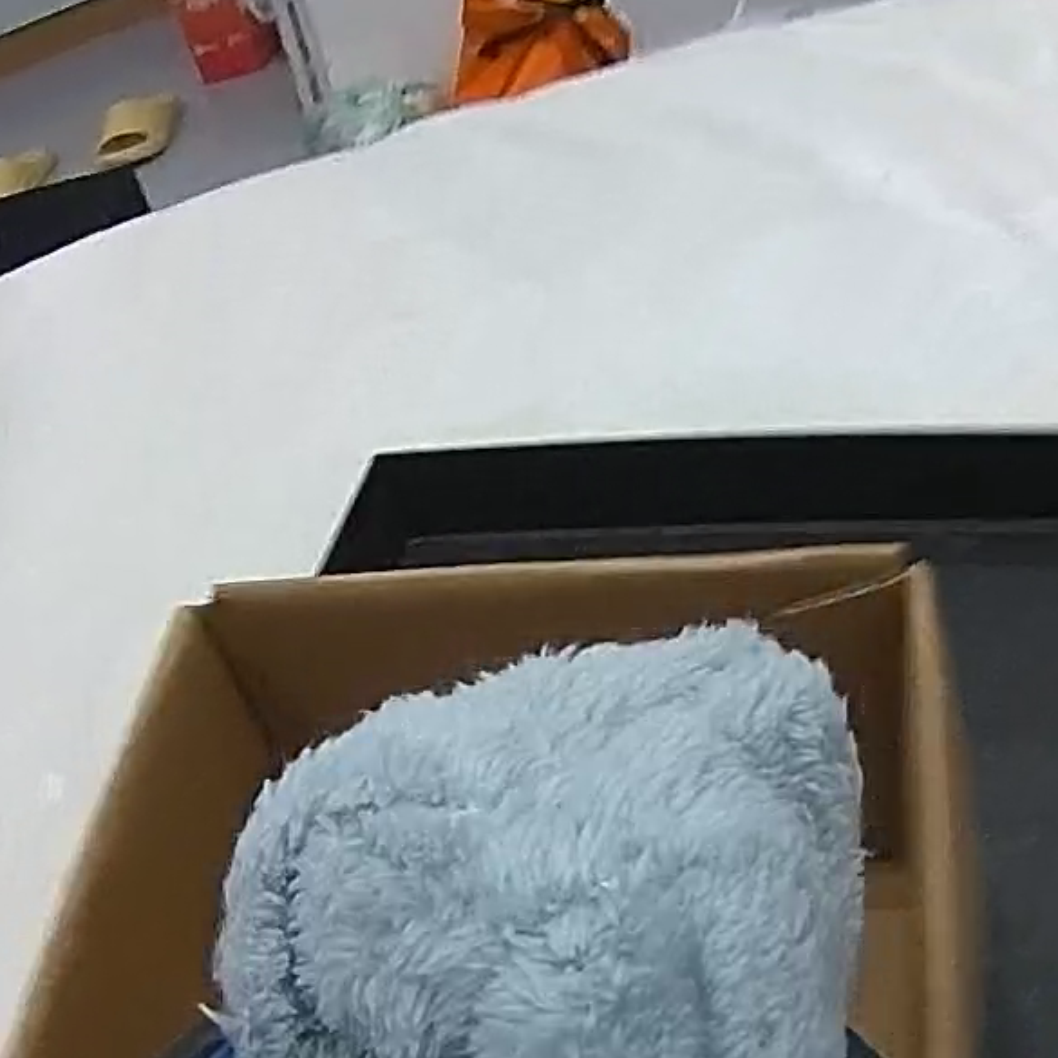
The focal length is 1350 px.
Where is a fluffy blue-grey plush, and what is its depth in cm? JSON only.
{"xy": [545, 1013], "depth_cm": 10.8}
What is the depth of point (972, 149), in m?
0.509
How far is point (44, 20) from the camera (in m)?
2.241
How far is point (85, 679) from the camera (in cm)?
41.8
